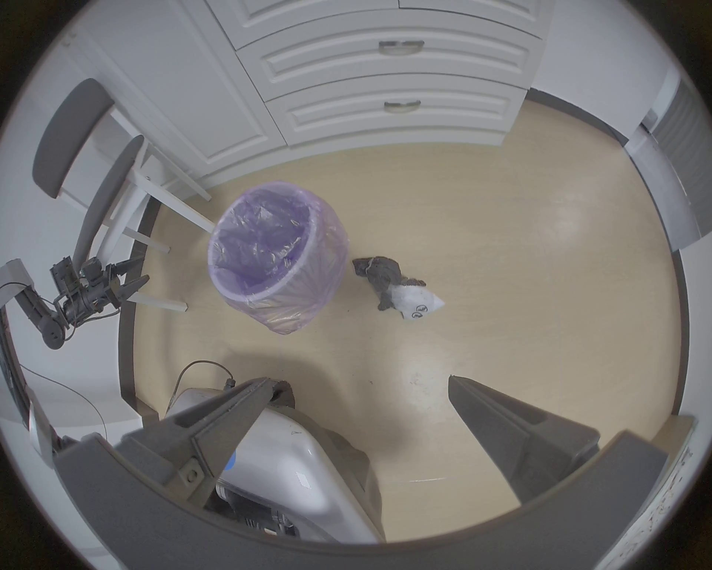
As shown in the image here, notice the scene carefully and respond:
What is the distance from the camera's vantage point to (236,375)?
1.644ft

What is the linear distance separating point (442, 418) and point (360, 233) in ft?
1.759

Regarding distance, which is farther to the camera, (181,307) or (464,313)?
(181,307)

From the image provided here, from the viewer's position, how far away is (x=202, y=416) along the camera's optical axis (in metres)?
0.043

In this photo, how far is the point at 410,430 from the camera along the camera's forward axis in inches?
15.76

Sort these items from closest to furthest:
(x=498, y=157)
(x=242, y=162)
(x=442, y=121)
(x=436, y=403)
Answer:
1. (x=436, y=403)
2. (x=442, y=121)
3. (x=498, y=157)
4. (x=242, y=162)

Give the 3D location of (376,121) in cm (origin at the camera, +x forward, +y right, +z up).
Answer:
(50.1, 6.7, 52.6)

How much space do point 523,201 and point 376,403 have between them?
75.5 centimetres

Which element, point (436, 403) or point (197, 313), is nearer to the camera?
point (436, 403)

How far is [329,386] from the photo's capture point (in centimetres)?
45.7

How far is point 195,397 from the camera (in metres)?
0.259

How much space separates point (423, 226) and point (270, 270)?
427 millimetres

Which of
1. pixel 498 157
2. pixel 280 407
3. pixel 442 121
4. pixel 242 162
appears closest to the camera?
pixel 280 407

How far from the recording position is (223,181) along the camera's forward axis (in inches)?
27.86

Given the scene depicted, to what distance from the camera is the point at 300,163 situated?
0.649m

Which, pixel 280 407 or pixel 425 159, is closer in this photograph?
pixel 280 407

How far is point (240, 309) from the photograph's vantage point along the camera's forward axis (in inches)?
12.01

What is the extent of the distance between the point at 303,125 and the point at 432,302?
65.7cm

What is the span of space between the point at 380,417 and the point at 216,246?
0.534 meters

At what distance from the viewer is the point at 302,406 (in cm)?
45.4

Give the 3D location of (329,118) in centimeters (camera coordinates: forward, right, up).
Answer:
(48.8, -8.1, 52.8)

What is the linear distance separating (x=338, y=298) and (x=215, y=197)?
755mm

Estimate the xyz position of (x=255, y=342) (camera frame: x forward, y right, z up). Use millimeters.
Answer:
(515, -295, -167)
